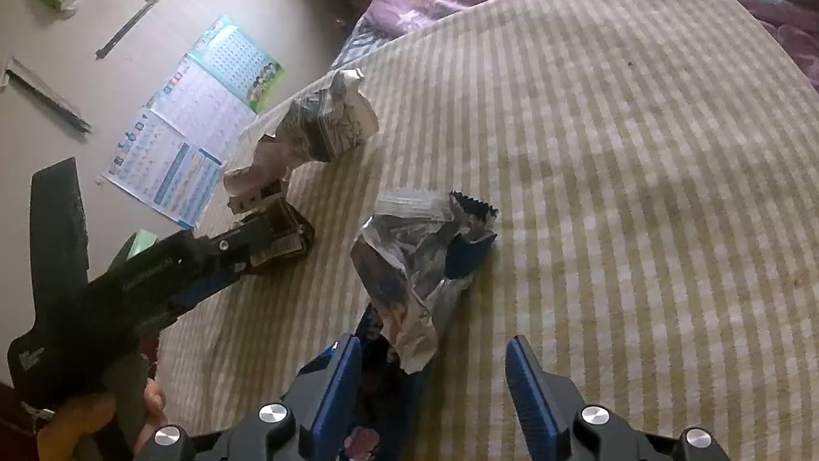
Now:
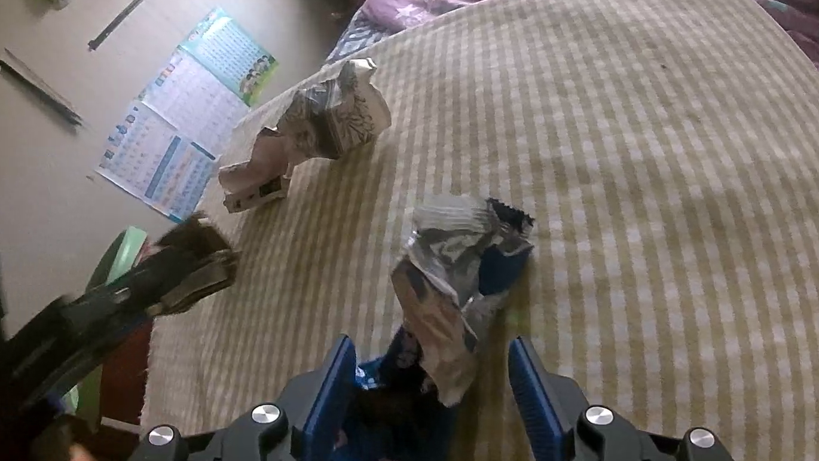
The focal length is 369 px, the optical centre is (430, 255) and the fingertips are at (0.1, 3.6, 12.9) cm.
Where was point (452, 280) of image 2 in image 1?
[415, 262]
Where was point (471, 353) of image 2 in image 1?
[431, 328]
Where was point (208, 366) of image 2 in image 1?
[212, 356]
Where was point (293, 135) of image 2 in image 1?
[290, 141]
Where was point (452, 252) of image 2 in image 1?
[416, 238]
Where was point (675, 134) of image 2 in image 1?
[636, 127]
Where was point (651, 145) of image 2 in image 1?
[612, 139]
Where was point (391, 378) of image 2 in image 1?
[365, 352]
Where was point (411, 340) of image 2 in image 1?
[376, 314]
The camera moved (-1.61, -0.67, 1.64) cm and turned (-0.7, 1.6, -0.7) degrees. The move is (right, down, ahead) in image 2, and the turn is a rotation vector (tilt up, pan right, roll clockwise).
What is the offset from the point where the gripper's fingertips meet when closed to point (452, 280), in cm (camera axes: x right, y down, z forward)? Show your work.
Same point in image 1: (415, 262)
Lens distortion: small
Corrected for the turn = (415, 262) rotated by (0.7, -1.6, 0.7) degrees = (405, 257)
Parallax in x = 405 - 452 = -47 px
Pixels from centre = 405 - 430 = -25 px
Depth = (focal length * move right - pixels from centre * move ahead) / parallax = (369 * (-1.61) - (-25) * 1.64) / (-47) = (-594.09 - (-41)) / (-47) = -553.09 / (-47) = 11.8 cm
Right of the camera = (x - centre x) * depth / focal length = (452 - 430) * 11.8 / 369 = 0.7 cm
Down from the camera = (y - centre y) * depth / focal length = (280 - 255) * 11.8 / 369 = 0.8 cm
From the fingertips = (right, down, depth) - fingertips = (0.7, 0.8, 11.8) - (0.1, 3.6, 12.9) = (0.6, -2.8, -1.1) cm
Between the fingers? no
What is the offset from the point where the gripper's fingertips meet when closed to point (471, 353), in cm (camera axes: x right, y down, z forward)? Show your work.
Same point in image 1: (431, 328)
Lens distortion: small
Corrected for the turn = (431, 328) rotated by (0.7, -1.6, 0.7) degrees = (420, 323)
Parallax in x = 420 - 471 = -51 px
Pixels from centre = 420 - 430 = -10 px
Depth = (focal length * move right - pixels from centre * move ahead) / parallax = (369 * (-1.61) - (-10) * 1.64) / (-51) = (-594.09 - (-16.4)) / (-51) = -577.69 / (-51) = 11.3 cm
Right of the camera = (x - centre x) * depth / focal length = (471 - 430) * 11.3 / 369 = 1.3 cm
Down from the camera = (y - centre y) * depth / focal length = (353 - 255) * 11.3 / 369 = 3.0 cm
From the fingertips = (right, down, depth) - fingertips = (1.3, 3.0, 11.3) - (0.1, 3.6, 12.9) = (1.2, -0.6, -1.6) cm
Between the fingers? yes
